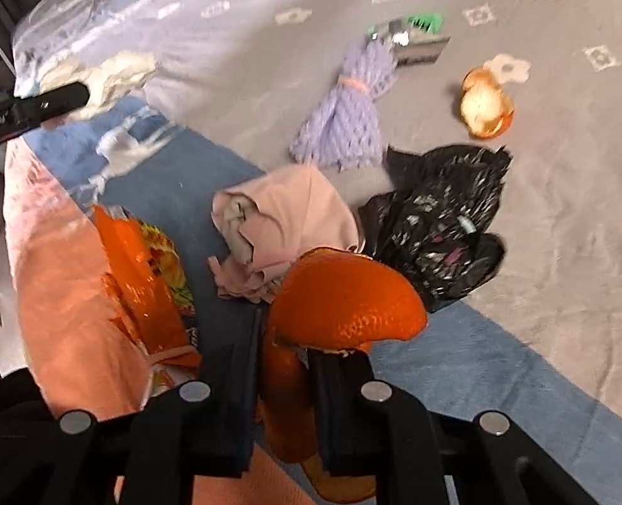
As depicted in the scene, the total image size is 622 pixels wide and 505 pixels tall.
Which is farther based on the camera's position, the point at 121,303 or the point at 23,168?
the point at 23,168

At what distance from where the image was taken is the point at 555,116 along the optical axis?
10.09 inches

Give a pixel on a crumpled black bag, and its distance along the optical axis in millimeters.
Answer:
(440, 212), 182 millimeters

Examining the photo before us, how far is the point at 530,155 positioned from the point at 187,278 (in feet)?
0.837

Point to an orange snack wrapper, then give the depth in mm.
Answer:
(143,276), 177 mm

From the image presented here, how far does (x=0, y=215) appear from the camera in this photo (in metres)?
1.134

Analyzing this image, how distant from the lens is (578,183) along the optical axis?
0.222 meters

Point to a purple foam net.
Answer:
(345,105)

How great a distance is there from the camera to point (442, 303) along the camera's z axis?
185 millimetres

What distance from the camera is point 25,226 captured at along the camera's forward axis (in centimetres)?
31.2

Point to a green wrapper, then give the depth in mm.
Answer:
[409,35], 300 mm

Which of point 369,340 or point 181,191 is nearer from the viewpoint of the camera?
point 369,340

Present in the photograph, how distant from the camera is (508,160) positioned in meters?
0.218

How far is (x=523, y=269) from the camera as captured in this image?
0.201 m

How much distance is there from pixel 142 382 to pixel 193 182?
0.531ft

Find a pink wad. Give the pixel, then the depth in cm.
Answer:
(282, 212), 20.9 cm

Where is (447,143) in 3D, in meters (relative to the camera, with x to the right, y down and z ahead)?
(0.102, -0.079, 0.267)

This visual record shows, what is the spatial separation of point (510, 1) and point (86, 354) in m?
0.537

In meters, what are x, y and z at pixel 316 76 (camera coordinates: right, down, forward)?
(0.007, -0.168, 0.348)

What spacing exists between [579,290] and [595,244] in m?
0.037

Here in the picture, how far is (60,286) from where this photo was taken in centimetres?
25.1
